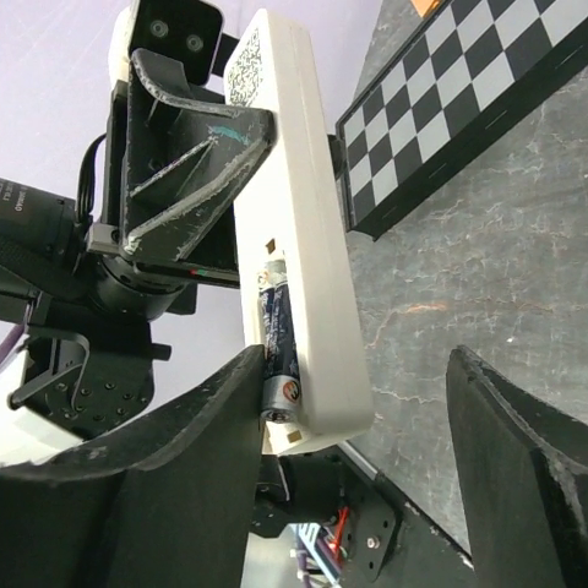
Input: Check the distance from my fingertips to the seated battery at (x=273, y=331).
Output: about 25 millimetres
